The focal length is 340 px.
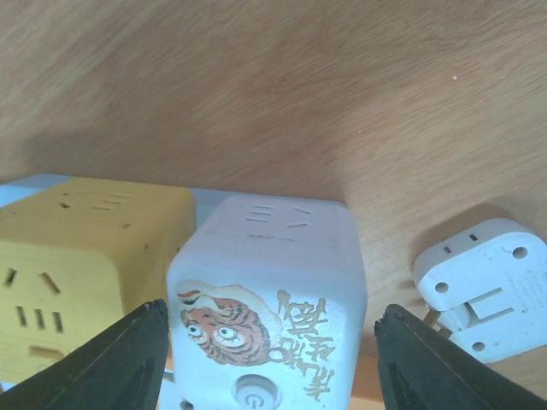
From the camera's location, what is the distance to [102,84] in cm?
16.4

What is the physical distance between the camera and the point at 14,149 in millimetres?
183

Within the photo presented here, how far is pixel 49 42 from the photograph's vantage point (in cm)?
16.0

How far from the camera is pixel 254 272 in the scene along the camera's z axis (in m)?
0.090

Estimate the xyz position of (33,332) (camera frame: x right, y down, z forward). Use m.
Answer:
(-0.076, 0.041, 0.106)

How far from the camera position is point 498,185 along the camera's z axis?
0.153 metres

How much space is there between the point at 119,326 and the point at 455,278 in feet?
0.472

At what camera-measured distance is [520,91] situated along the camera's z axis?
139mm

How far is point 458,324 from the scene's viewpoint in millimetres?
163

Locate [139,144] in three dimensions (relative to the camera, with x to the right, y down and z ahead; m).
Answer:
(-0.067, -0.030, 0.172)

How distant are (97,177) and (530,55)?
0.687 feet

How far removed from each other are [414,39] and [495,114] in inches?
1.88

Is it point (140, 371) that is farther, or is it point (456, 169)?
point (456, 169)

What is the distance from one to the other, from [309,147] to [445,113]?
0.061m

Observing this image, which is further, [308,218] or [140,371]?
[308,218]

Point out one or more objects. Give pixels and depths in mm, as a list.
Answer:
- yellow cube socket (86, 273): 95 mm
- bench (342, 102): 151 mm

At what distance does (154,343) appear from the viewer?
0.084 meters
